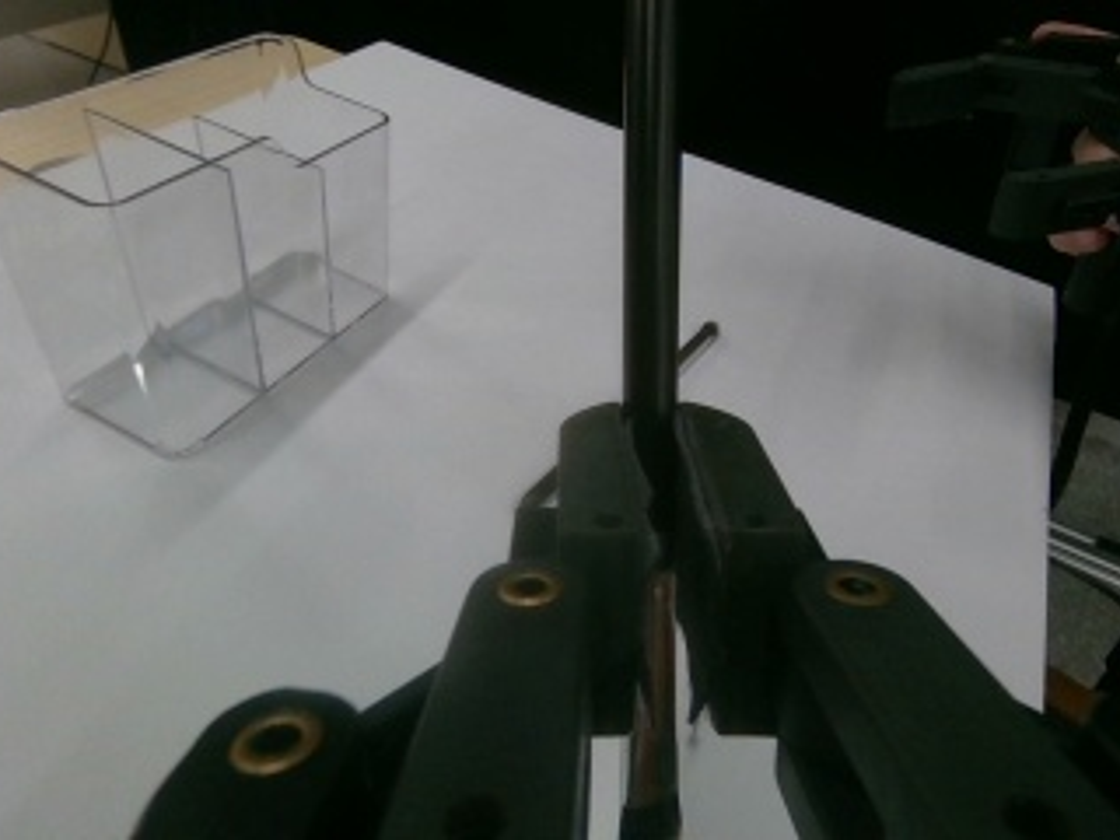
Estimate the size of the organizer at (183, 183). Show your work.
True size ≈ 13.5 cm
Edges: (24, 312), (387, 154)
Size in the image = √((387 - 24)² + (312 - 154)²) = 396 px
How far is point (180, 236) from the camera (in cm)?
22.3
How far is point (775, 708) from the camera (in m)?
0.078
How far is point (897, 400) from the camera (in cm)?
36.0
